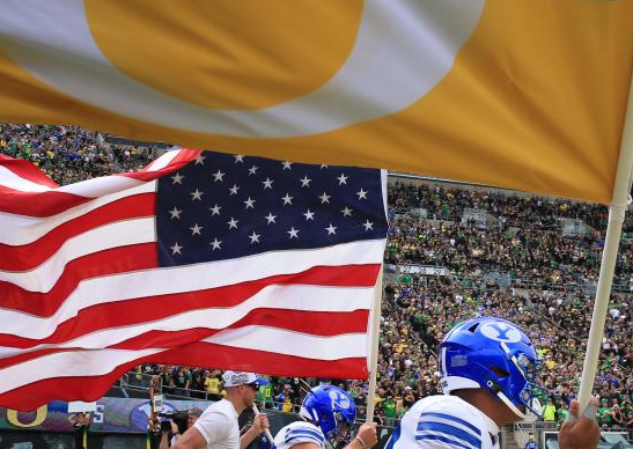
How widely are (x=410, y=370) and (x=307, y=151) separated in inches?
1036

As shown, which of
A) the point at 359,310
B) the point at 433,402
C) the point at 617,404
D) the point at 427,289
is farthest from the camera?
the point at 427,289

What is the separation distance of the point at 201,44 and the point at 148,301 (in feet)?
12.4

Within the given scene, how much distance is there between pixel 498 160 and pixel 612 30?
64 centimetres

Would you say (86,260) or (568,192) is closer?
(568,192)

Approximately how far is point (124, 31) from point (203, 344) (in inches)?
148

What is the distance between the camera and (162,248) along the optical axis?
652 cm

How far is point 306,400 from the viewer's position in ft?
19.1

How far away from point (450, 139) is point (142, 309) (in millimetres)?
3975

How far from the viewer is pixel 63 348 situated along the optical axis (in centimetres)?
629

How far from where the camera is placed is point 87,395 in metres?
6.13

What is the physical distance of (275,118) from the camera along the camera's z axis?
2991mm

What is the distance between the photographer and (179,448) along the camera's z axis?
595 cm

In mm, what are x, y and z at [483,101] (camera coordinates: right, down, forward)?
(640, -473, 3001)

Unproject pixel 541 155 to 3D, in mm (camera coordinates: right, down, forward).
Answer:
(867, -266, 2998)

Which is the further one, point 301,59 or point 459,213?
point 459,213

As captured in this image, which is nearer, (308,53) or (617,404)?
(308,53)

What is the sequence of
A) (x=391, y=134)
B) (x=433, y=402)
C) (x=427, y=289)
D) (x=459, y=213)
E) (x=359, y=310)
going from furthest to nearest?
(x=459, y=213), (x=427, y=289), (x=359, y=310), (x=391, y=134), (x=433, y=402)

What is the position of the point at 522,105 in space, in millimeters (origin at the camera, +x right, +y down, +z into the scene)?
(795, -458, 3007)

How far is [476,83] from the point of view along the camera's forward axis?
302 cm

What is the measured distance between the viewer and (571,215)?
46411mm

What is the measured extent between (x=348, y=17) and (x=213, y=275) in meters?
3.75

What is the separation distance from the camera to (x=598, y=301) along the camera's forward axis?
252 cm
